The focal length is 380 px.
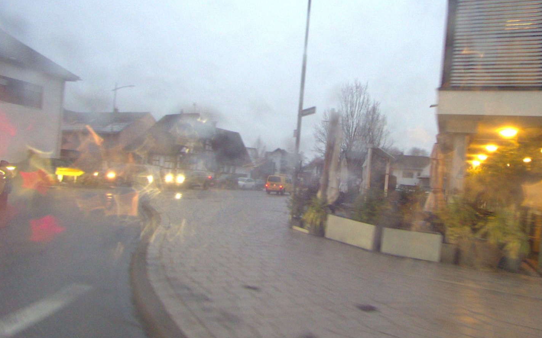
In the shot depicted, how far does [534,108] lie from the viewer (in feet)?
21.3

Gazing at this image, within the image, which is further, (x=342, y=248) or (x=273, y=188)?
(x=273, y=188)

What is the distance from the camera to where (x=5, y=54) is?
90.2ft

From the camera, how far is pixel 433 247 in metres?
7.58

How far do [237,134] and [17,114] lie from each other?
41490mm

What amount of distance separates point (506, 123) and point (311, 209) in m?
4.59

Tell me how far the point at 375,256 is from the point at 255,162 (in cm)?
4530

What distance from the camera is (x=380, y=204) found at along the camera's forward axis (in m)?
8.11

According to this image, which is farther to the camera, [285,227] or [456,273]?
[285,227]

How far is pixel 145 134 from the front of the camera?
53.8 metres

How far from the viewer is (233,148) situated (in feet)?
210

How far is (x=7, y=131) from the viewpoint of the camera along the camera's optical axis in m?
28.2

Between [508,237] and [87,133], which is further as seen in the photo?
[87,133]

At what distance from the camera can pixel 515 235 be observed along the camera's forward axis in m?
6.36

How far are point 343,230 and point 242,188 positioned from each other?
132ft

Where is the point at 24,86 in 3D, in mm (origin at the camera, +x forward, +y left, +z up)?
(28969, 17725, 5692)

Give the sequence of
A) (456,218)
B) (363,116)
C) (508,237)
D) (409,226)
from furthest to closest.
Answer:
1. (363,116)
2. (409,226)
3. (456,218)
4. (508,237)

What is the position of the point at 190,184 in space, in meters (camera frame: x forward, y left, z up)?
(28.59, 5.94, -1.11)

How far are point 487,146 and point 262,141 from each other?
4330 centimetres

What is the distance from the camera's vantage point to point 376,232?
801 cm

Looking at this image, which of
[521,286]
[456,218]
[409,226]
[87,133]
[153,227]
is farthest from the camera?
[87,133]

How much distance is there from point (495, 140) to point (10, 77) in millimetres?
30879

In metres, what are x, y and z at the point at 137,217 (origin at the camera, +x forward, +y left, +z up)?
(10.07, 3.44, -1.23)
